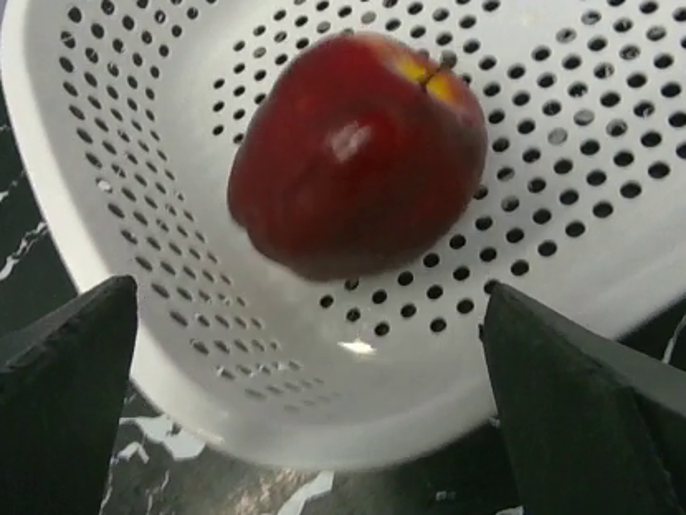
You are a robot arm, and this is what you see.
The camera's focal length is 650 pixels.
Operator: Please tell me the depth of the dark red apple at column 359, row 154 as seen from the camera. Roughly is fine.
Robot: About 19cm.
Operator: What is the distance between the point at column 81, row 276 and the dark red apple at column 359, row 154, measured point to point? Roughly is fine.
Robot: About 9cm.
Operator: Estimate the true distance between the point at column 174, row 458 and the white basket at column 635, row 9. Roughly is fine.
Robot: About 25cm.
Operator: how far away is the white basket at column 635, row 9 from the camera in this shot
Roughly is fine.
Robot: About 25cm.
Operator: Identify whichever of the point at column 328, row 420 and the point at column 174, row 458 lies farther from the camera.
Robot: The point at column 174, row 458.
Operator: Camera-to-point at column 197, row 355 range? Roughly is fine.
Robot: About 18cm.
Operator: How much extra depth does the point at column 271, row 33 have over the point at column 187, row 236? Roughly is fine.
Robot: About 5cm.
